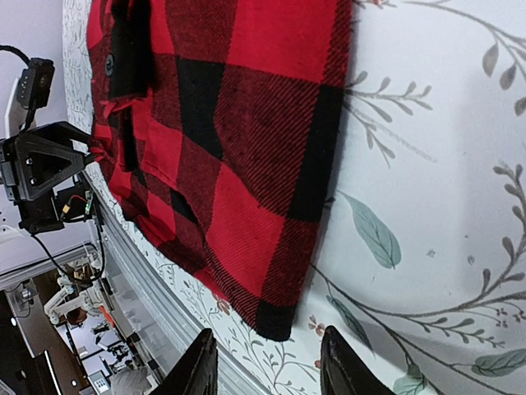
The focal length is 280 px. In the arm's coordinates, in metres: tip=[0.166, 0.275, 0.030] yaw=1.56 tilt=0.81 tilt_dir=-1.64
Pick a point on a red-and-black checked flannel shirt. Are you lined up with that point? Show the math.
Red-and-black checked flannel shirt: pixel (218, 94)
Going straight down, the gripper lands at: (300, 314)
Error right in the image ≈ -0.036 m
Error up in the image ≈ 0.082 m
Image right, in the arm's axes = (cos(yaw), sin(yaw)) = (cos(1.56), sin(1.56)) = (0.011, 1.000)
Image up, in the arm's axes = (-sin(yaw), cos(yaw)) = (-1.000, 0.011)
Move = error right * image right + error up * image up = -0.036 * (0.011, 1.000) + 0.082 * (-1.000, 0.011) = (-0.082, -0.035) m
Goal = tip + move = (0.166, 0.275) + (-0.082, -0.035) = (0.084, 0.240) m
Length of the move = sqrt((-0.082)^2 + (-0.035)^2) = 0.089 m
Lined up (within 0.02 m)? 0.089 >= 0.02, so no
